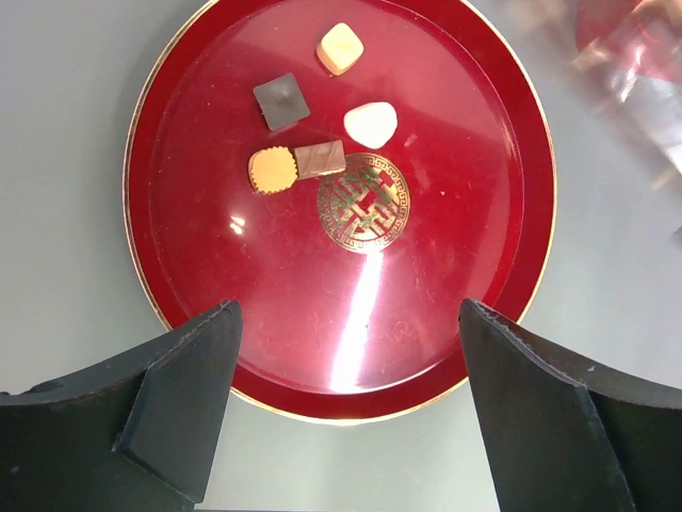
how much distance between gripper fingers and the round red plate at (352, 333)
Answer in cm. Digits only.
15.6
Would moving the gripper 6 cm in its pointing direction leave it still before the gold emblem? (Y/N)
Y
At what distance from the camera does the brown bar appear? Answer in cm. Digits only.
26.6
Lateral offset direction of the brown bar relative to the TCP: left or right?
left
What is the projected distance from the fingertips to the dark square along the approach direction? Answer in cm. Digits only.
15.3
